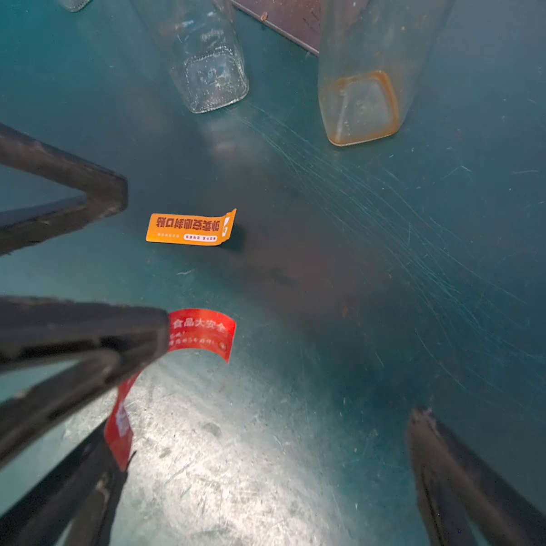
- For the fingertips, which is closer: the yellow label at (172, 228) or the bottle at (190, 27)?
- The yellow label.
